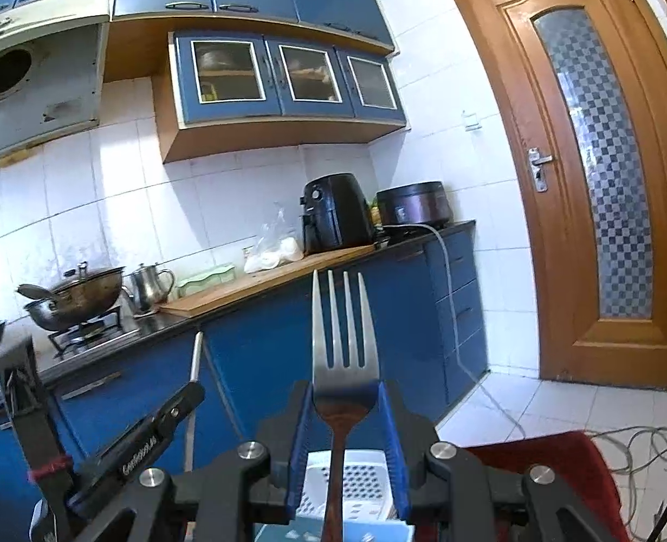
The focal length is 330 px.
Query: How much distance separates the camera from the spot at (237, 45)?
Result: Roughly 0.984m
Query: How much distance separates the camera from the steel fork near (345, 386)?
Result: Roughly 0.123m
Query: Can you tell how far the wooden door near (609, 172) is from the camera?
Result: Roughly 0.891m
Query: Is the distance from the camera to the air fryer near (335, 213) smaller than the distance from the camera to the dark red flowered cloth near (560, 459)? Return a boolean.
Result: False
